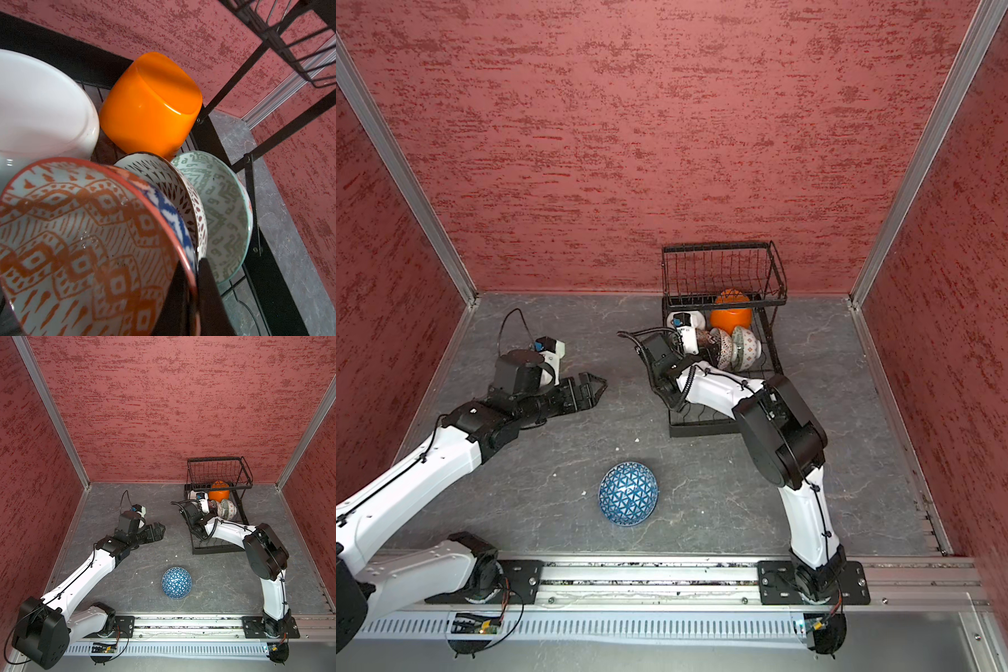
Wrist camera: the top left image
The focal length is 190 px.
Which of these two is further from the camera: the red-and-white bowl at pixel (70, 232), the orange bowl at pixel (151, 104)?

orange bowl

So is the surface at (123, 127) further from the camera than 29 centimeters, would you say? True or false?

False

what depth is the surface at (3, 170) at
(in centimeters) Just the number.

13

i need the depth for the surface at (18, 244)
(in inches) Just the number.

5

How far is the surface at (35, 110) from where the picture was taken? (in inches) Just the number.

6

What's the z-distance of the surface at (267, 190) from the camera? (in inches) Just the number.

16

